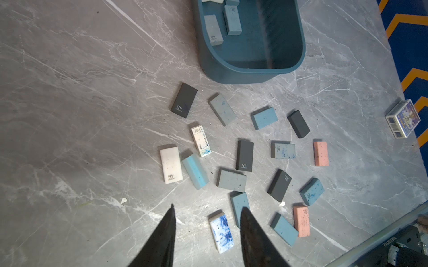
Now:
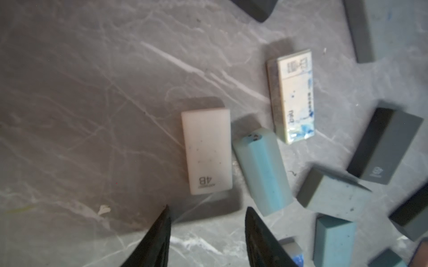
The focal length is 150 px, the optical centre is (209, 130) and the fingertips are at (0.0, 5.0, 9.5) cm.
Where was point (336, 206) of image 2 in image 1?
[232, 184]
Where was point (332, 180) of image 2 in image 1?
[225, 171]
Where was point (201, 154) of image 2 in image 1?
[168, 165]
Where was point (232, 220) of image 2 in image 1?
[187, 201]
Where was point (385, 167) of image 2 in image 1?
[247, 163]
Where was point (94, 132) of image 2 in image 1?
[124, 162]
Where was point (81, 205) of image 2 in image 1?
[113, 199]
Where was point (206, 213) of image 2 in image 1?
[173, 197]
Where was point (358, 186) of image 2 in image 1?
[239, 173]
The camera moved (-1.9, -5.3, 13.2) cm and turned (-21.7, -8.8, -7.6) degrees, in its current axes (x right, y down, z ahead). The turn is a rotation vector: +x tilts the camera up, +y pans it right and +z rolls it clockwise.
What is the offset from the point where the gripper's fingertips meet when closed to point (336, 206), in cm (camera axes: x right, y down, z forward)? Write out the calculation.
In image 1: (232, 184)
Lens distortion: small
With the camera's turn undone = (232, 184) rotated by (21.7, 8.8, 7.6) degrees = (251, 130)
Disparity in x = 251 − 336 = -85 px
Pixels from centre = 251 − 209 = 42 px
Depth = (focal length × move right − pixels from centre × move ahead) ÷ disparity = (150 × (-1.9) − 42 × 13.2) ÷ (-85) = (-285 − 554.4) ÷ (-85) = -839.4 ÷ (-85) = 9.9 cm
Right of the camera ≈ 8.4 cm
Down from the camera ≈ 4.7 cm
From the fingertips = (right, down, depth) − fingertips = (8.4, 4.7, 9.9) − (0.0, 5.0, 9.5) = (8.4, -0.3, 0.4) cm
If I closed now, would that point be between the fingertips? no
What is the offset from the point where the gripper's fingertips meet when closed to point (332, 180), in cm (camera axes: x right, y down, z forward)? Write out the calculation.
In image 1: (225, 171)
Lens distortion: small
With the camera's turn undone = (225, 171) rotated by (21.7, 8.8, 7.6) degrees = (246, 117)
Disparity in x = 246 − 332 = -86 px
Pixels from centre = 246 − 209 = 37 px
Depth = (focal length × move right − pixels from centre × move ahead) ÷ disparity = (150 × (-1.9) − 37 × 13.2) ÷ (-86) = (-285 − 488.4) ÷ (-86) = -773.4 ÷ (-86) = 9.0 cm
Right of the camera ≈ 7.4 cm
Down from the camera ≈ 2.8 cm
From the fingertips = (right, down, depth) − fingertips = (7.4, 2.8, 9.0) − (0.0, 5.0, 9.5) = (7.4, -2.2, -0.5) cm
If I closed now, would that point be between the fingertips? no
